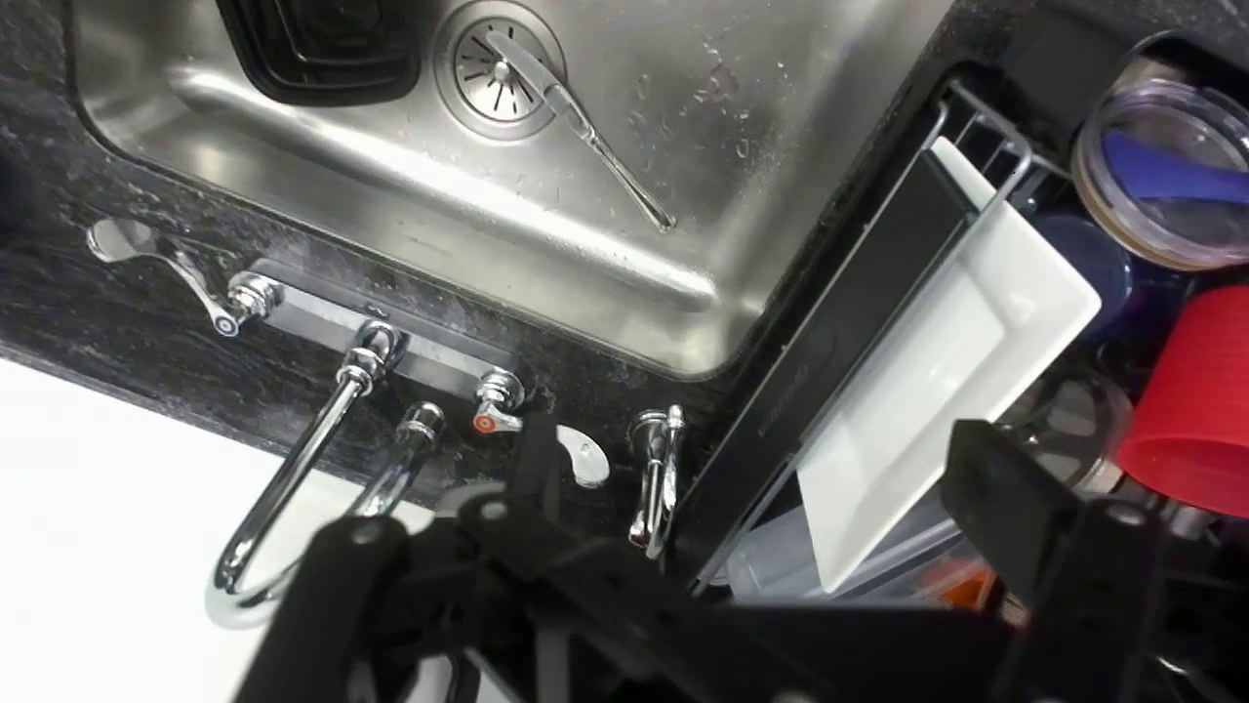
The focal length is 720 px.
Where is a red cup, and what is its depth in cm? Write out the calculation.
Pixel: (1190, 467)
Opposite edges: (1182, 312), (1182, 502)
Size in the image = 502 − 312 = 190 px
Physical size ≈ 9.1 cm
Depth = focal length × physical size / size in the image = 720 × 9.1 / 190 = 34.5 cm
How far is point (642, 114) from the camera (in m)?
0.612
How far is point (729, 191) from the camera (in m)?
0.641
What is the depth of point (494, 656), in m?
0.113
